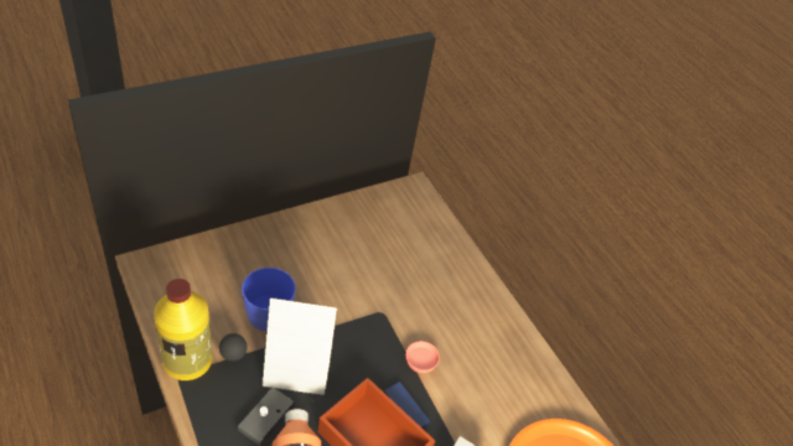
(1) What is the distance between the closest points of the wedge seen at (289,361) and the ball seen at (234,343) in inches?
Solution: 1.3
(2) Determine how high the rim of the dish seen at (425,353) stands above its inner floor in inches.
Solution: 0.4
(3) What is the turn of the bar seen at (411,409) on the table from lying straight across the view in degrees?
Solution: 54
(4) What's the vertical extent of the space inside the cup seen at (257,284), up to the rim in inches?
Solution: 2.3
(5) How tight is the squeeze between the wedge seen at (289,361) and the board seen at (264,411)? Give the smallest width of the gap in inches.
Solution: 0.2
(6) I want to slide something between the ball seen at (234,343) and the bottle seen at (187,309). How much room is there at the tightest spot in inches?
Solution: 0.4
